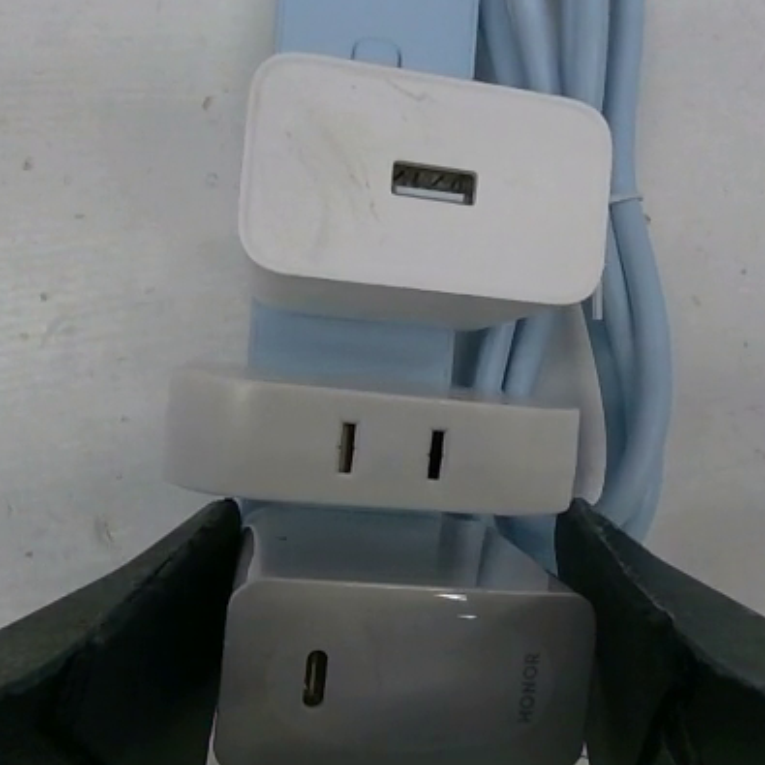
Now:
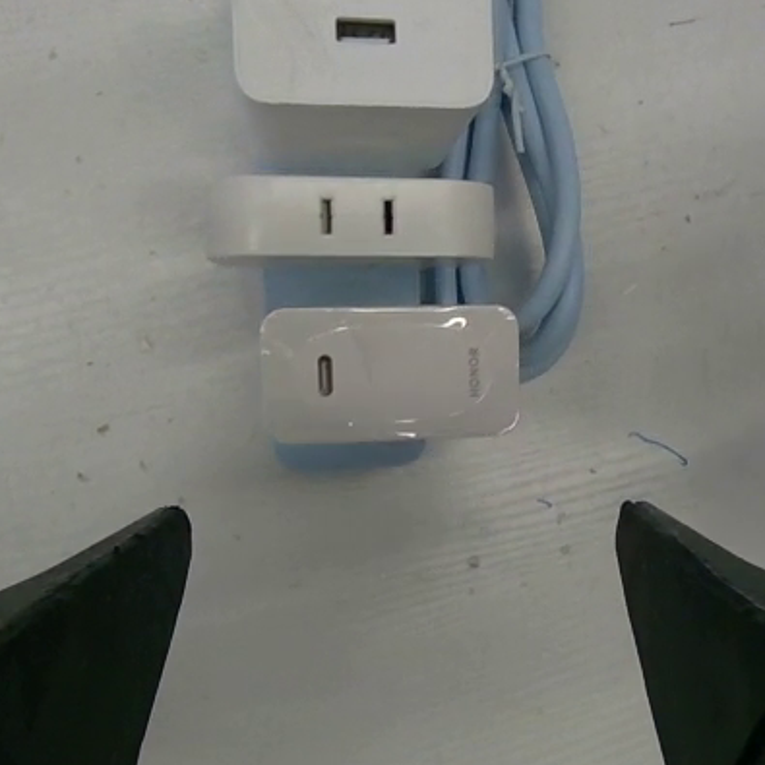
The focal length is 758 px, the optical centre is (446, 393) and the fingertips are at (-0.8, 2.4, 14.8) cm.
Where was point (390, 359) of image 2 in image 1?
[413, 662]
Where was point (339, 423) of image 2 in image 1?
[327, 752]
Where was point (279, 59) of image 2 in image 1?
[306, 211]
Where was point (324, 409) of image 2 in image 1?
[307, 734]
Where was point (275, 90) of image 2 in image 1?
[294, 254]
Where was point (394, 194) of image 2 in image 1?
[448, 423]
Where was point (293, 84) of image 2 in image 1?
[320, 248]
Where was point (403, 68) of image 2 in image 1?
[481, 242]
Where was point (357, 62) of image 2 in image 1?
[416, 227]
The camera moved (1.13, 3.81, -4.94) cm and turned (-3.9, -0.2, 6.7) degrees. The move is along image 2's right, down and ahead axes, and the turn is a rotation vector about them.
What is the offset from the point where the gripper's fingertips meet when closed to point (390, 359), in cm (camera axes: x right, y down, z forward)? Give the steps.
In image 1: (413, 662)
Lens distortion: small
Corrected for the turn = (413, 662) rotated by (3.9, 0.2, -6.7) degrees = (444, 607)
Parallax in y = 607 - 359 = 248 px
Pixels from centre = 607 - 393 = 214 px
Depth = (focal length * move down - pixels from centre * move ahead) / parallax = (758 * 3.81 - 214 * (-4.94)) / 248 = (2887.98 - (-1057.16)) / 248 = 3945.14 / 248 = 15.9 cm
Right of the camera = (x - centre x) * depth / focal length = (390 - 446) * 15.9 / 758 = -1.2 cm
Down from the camera = (y - centre y) * depth / focal length = (359 - 393) * 15.9 / 758 = -0.7 cm
From the fingertips = (right, down, depth) - fingertips = (-1.2, -0.7, 15.9) - (-0.8, 2.4, 14.8) = (-0.4, -3.1, 1.1) cm
Between the fingers? no
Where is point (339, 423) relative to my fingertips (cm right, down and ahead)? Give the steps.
In image 1: (327, 752)
Lens distortion: small
Corrected for the turn = (327, 752) rotated by (3.9, 0.2, -6.7) degrees = (372, 701)
Parallax in y = 701 - 423 = 278 px
Pixels from centre = 701 - 393 = 308 px
Depth = (focal length * move down - pixels from centre * move ahead) / parallax = (758 * 3.81 - 308 * (-4.94)) / 278 = (2887.98 - (-1521.52)) / 278 = 4409.5 / 278 = 15.9 cm
Right of the camera = (x - centre x) * depth / focal length = (339 - 446) * 15.9 / 758 = -2.2 cm
Down from the camera = (y - centre y) * depth / focal length = (423 - 393) * 15.9 / 758 = 0.6 cm
From the fingertips = (right, down, depth) - fingertips = (-2.2, 0.6, 15.9) - (-0.8, 2.4, 14.8) = (-1.4, -1.8, 1.1) cm
Between the fingers? no
